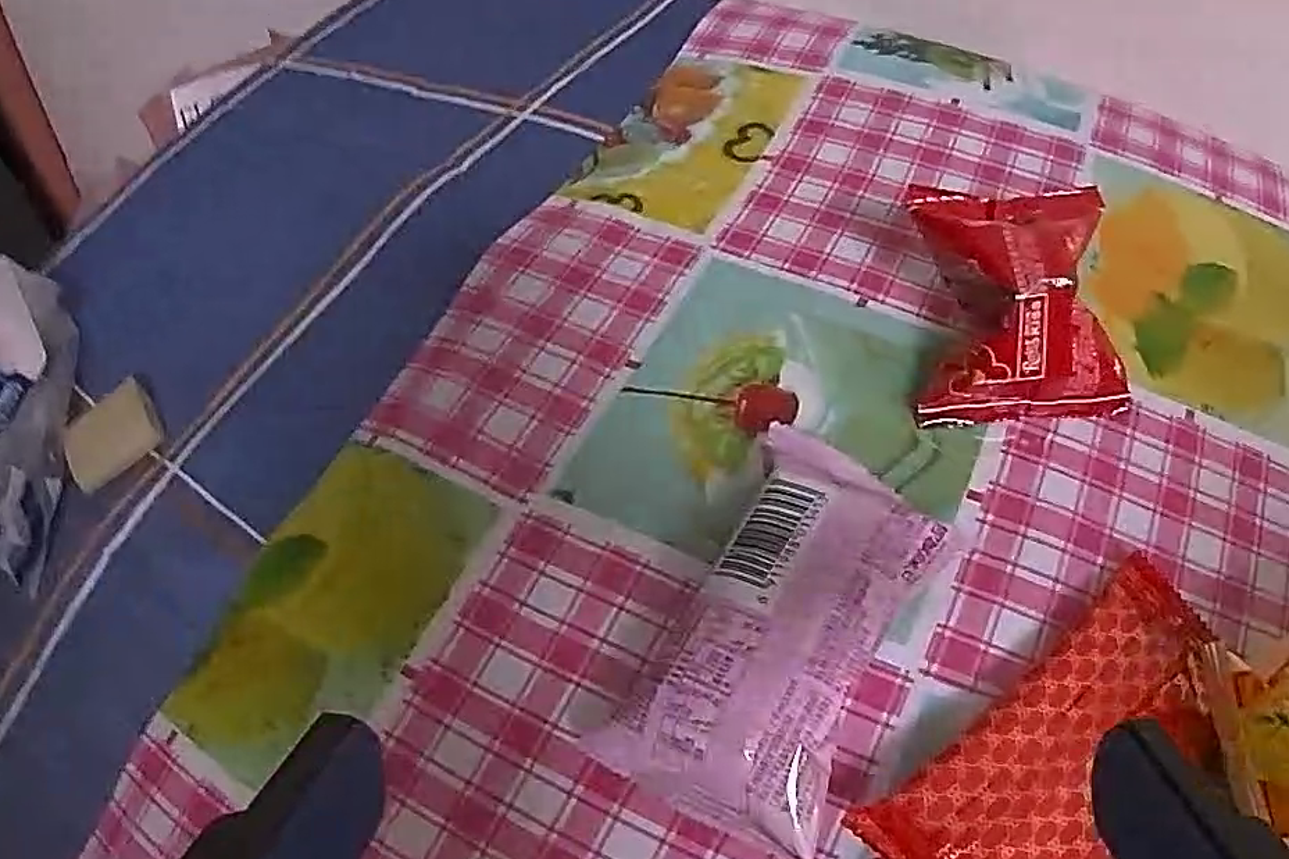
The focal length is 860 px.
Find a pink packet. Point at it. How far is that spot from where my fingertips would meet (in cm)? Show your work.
Where the fingertips would meet: pixel (730, 703), depth: about 13.1 cm
Pink packet: pixel (732, 715), depth: about 18.7 cm
Ahead = object depth - fingertip depth = 18.7 - 13.1 = 5.6 cm
Right of the fingertips: about 0.0 cm
Down from the fingertips: about 1.8 cm
Distance = sqrt(ahead^2 + right^2 + down^2) = sqrt(5.6^2 + 0.0^2 + 1.8^2) = 5.9 cm
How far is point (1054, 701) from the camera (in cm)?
20.8
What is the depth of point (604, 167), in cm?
34.2
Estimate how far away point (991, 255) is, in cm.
24.5
